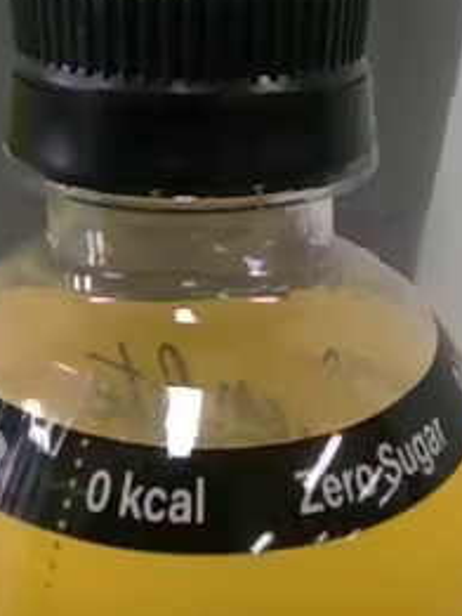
Locate the yellow-labelled plastic bottle with one point. Don't guess: give 'n/a' if it isn't shown.
=> (194, 588)
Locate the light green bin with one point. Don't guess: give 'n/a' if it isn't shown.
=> n/a
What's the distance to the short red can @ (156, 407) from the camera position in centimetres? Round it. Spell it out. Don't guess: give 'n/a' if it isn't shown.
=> n/a
